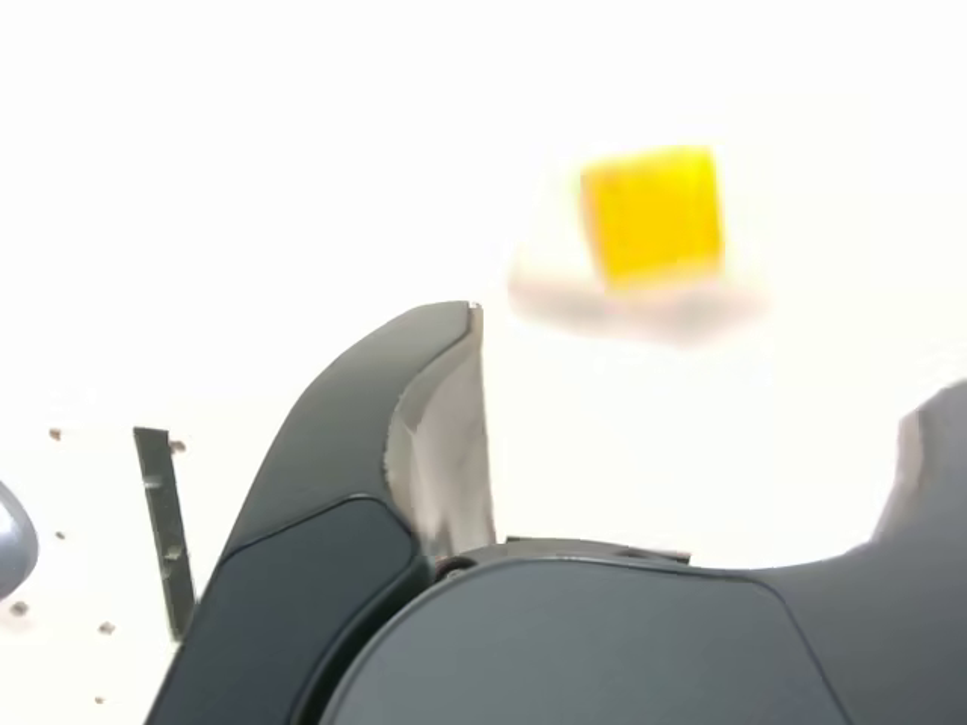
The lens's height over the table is 24.4 centimetres.
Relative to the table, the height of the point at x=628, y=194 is 3.5 centimetres.
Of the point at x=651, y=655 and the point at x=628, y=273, the point at x=651, y=655 is higher.
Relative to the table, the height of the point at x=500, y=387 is 0.0 centimetres.
